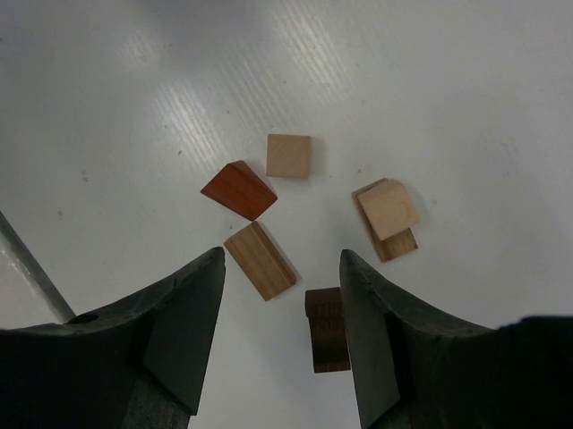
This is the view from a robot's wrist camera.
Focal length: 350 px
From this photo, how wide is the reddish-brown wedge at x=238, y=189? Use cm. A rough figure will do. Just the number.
3

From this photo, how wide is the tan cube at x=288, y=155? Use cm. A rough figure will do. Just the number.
3

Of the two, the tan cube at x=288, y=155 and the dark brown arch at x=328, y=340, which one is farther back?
dark brown arch

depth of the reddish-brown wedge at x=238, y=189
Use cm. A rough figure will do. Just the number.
26

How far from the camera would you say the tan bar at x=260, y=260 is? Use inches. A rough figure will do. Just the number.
11

